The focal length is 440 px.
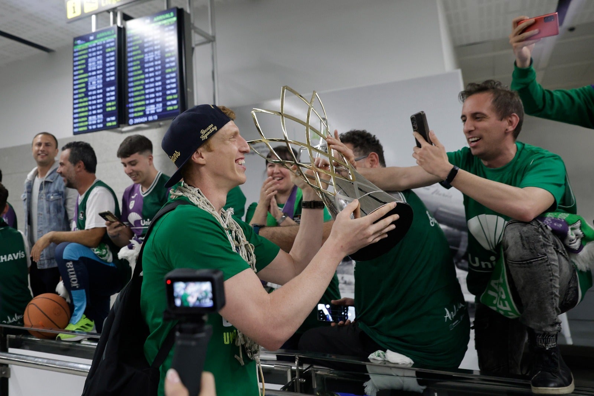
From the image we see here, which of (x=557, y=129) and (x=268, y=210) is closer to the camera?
(x=268, y=210)

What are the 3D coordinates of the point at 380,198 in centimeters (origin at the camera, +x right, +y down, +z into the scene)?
(24, 0, 125)

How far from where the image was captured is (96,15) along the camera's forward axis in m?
4.38

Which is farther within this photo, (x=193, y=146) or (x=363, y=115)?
(x=363, y=115)

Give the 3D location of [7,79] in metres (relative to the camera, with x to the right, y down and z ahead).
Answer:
(-3.70, -1.51, 5.63)

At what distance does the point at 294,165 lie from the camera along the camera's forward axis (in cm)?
148

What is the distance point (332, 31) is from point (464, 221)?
200 cm

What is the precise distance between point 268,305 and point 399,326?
925 millimetres

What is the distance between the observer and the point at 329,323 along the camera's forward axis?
2.35 metres

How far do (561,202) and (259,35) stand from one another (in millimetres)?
3244

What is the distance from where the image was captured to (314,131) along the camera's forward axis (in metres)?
1.38

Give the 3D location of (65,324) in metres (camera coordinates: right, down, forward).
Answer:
(-1.54, 0.84, 2.93)

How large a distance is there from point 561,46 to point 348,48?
333cm

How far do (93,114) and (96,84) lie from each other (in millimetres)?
283

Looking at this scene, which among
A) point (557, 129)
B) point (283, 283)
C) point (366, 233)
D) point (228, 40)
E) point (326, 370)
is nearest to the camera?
point (366, 233)

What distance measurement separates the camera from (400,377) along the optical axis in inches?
66.6

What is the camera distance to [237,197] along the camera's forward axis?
108 inches

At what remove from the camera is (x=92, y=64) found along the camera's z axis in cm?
420

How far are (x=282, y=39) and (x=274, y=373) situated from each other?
3.14 m

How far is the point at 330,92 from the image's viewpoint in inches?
145

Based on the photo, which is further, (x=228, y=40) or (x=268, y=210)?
(x=228, y=40)

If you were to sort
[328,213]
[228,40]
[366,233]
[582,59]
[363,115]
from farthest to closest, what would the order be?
[582,59], [228,40], [363,115], [328,213], [366,233]

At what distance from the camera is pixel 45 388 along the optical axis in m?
2.57
